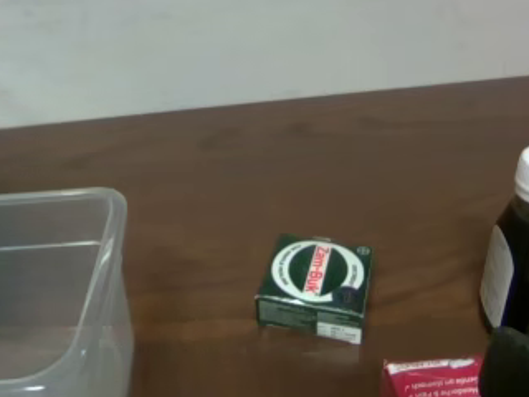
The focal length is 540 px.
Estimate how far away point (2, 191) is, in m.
0.492
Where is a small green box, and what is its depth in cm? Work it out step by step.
Location: (316, 280)
Opposite edges: (267, 276), (368, 296)
Size in the image = √((368 - 267)² + (296 - 276)²) = 103 px
Real size ≈ 5.9 cm
Depth = focal length · real size / size in the image = 540 · 5.9 / 103 = 30.9 cm
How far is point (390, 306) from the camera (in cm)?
32.8
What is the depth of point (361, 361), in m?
0.295
